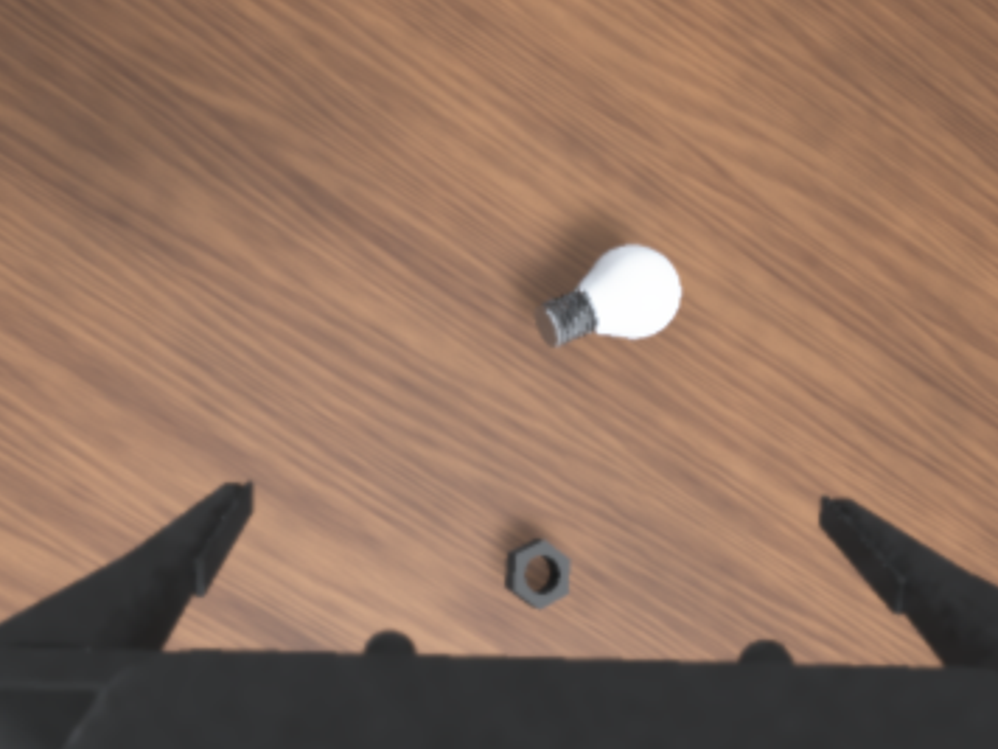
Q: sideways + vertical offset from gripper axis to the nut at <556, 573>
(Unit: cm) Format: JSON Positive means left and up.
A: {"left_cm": -1.3, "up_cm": -6.8}
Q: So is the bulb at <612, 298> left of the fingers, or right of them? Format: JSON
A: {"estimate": "right"}
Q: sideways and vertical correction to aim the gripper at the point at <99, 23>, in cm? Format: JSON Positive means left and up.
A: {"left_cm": 11.8, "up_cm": 8.5}
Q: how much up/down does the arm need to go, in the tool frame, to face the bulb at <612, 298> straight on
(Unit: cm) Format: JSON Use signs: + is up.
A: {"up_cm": 0.7}
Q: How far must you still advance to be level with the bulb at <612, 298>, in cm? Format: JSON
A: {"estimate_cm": 12.1}
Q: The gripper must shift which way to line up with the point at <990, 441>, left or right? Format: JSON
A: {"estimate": "right"}
